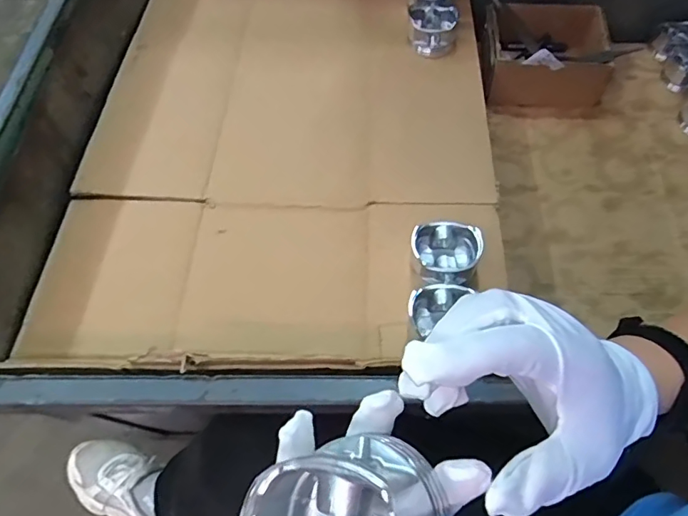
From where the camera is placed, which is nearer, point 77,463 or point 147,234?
point 147,234

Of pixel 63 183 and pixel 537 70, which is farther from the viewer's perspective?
pixel 537 70

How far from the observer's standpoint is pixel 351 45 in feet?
2.453

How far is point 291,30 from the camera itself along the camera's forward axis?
0.758 m

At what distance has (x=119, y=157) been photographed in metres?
0.651

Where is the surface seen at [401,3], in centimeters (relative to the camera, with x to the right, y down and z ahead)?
(9.7, -41.9, 78.4)

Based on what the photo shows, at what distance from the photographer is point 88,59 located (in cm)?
67.6

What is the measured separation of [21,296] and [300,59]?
474 mm

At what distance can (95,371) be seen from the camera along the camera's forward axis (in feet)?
1.398

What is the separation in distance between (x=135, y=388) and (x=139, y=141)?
1.220 ft

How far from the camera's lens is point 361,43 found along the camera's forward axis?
2.449 feet

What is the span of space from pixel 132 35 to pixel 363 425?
0.740m

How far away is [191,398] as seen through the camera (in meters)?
0.404

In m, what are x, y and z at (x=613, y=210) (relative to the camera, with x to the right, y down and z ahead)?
(0.410, -0.072, 0.700)

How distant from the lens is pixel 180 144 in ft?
2.162

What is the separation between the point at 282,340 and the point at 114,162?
1.060 feet

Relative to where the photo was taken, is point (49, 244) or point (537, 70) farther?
point (537, 70)

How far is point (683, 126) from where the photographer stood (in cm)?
75.5

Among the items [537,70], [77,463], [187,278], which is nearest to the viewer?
[187,278]

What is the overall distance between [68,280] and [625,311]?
69.0 centimetres

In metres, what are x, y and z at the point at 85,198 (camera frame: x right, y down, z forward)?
(-0.306, -0.073, 0.626)

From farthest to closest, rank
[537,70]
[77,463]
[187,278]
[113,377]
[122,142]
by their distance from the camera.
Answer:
[77,463] > [537,70] > [122,142] > [187,278] > [113,377]

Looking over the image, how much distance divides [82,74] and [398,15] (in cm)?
46.7
